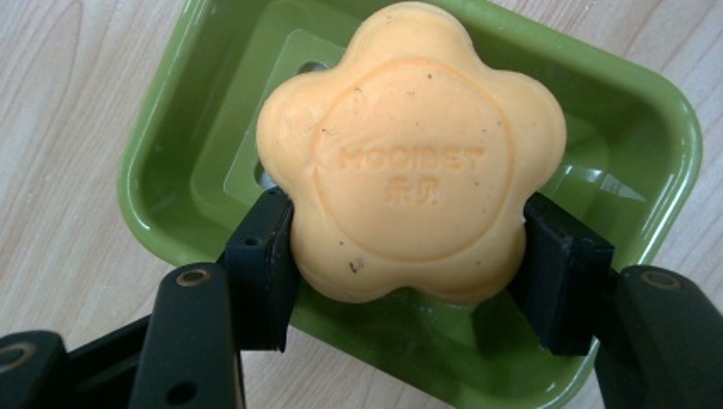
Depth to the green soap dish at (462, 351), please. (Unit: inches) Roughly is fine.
In camera coordinates, the green soap dish at (462, 351) has a depth of 4 in.
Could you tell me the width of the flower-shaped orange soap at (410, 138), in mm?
Measured across, the flower-shaped orange soap at (410, 138) comes to 55 mm.
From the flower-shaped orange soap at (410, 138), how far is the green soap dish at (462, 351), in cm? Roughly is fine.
Straight-line distance, the flower-shaped orange soap at (410, 138) to the green soap dish at (462, 351): 7 cm.
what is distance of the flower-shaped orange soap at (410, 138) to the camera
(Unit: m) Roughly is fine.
The flower-shaped orange soap at (410, 138) has a depth from the camera of 0.06 m.
